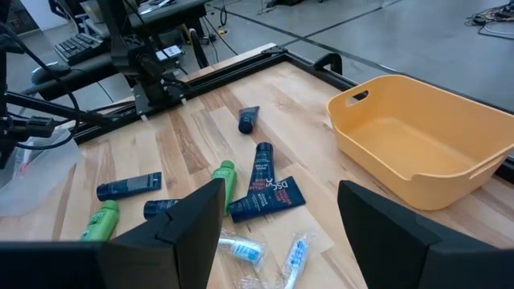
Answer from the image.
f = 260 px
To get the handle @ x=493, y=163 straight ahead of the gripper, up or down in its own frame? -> In the tool frame, pointing straight at the handle @ x=493, y=163 requires the gripper to move down.
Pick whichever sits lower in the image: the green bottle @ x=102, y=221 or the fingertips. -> The green bottle @ x=102, y=221 is lower in the image.
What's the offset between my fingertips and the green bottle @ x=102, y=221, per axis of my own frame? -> The fingertips need to go 243 millimeters to the left, 186 millimeters down and 227 millimeters forward.
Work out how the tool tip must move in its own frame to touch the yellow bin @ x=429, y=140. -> The TCP reaches the yellow bin @ x=429, y=140 after a tool-frame translation of 250 millimeters to the right, 75 millimeters down and 278 millimeters forward.
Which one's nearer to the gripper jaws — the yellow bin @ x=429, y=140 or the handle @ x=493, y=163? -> Closest is the handle.
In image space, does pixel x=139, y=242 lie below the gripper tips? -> Yes.
